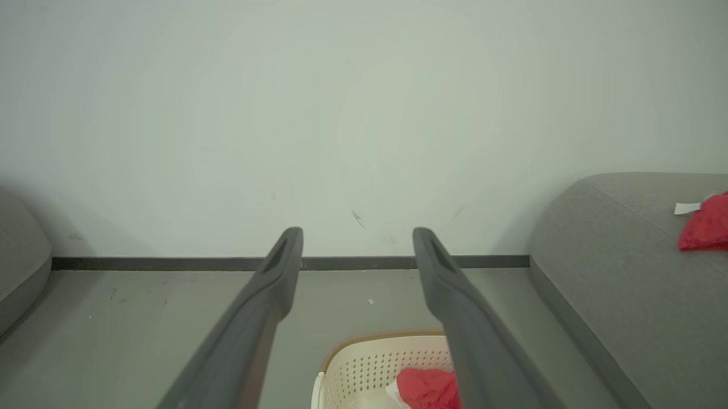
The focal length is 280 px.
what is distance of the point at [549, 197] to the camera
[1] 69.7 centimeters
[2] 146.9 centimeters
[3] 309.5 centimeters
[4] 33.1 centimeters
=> 1
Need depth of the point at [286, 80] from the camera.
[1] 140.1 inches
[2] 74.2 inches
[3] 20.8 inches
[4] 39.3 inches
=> 3
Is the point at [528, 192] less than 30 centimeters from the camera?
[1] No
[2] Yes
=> 1
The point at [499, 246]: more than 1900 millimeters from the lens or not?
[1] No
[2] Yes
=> 1
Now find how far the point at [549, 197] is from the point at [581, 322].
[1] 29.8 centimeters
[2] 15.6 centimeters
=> 1
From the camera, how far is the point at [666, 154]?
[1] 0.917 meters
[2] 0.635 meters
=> 2
